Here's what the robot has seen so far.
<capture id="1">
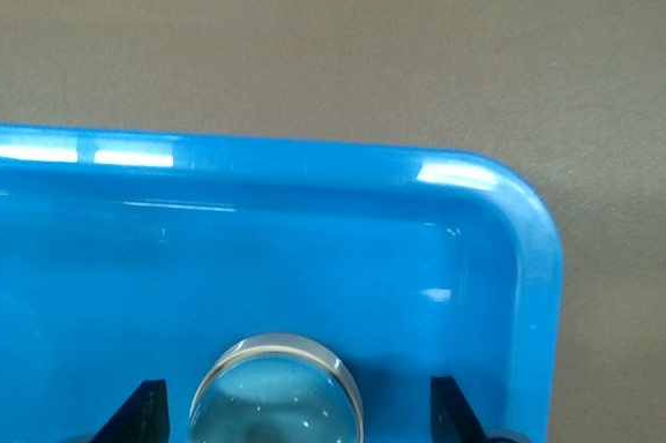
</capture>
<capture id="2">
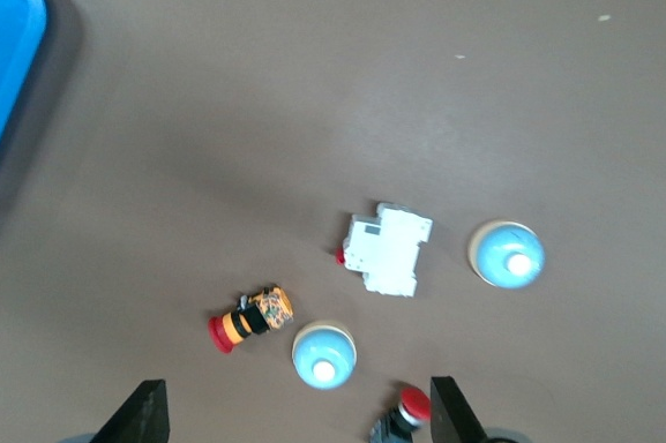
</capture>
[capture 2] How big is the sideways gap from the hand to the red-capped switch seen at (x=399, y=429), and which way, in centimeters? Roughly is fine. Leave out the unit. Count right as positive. 8
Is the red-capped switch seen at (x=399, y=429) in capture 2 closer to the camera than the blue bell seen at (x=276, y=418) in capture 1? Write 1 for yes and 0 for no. 0
